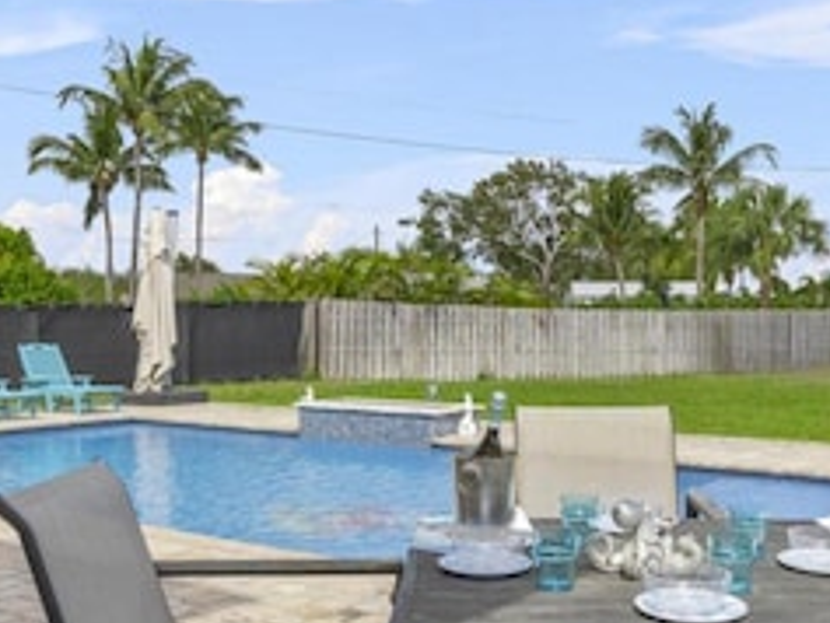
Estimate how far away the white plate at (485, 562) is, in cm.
256.6
